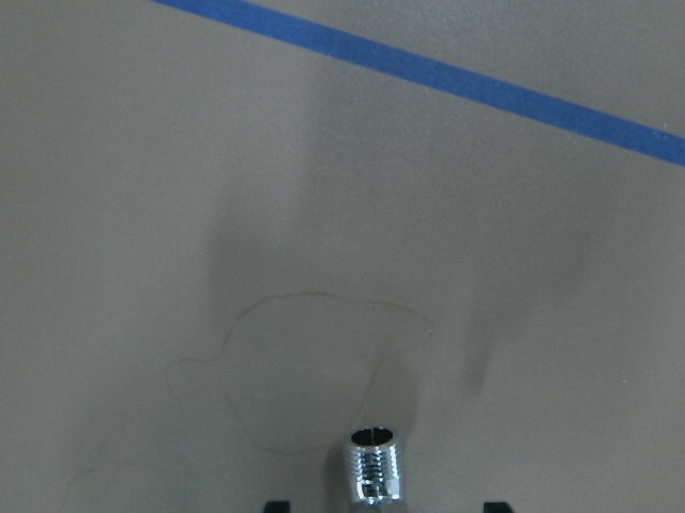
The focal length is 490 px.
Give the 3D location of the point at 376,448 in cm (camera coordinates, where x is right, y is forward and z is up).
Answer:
(1.1, 16.5, -6.5)

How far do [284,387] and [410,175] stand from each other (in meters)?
0.098

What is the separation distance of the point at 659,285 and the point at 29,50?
10.23 inches

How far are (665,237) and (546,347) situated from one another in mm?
62

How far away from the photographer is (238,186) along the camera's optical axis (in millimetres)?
191

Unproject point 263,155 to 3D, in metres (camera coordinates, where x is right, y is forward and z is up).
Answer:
(-0.030, 0.190, 0.038)

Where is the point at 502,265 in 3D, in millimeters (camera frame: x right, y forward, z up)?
(62, 193, -4)

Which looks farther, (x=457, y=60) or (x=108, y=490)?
(x=108, y=490)

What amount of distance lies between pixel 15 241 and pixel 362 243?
5.42 inches

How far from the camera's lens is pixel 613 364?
19.6cm

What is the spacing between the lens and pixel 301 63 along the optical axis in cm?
18.6

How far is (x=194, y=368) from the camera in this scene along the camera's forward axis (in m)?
0.199

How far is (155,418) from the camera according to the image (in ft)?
0.663

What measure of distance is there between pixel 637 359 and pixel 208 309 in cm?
17.2

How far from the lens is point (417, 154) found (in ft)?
0.620

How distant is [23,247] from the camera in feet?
0.642

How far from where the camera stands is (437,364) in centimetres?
19.7

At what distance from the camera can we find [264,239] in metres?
0.193

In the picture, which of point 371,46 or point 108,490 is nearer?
point 371,46
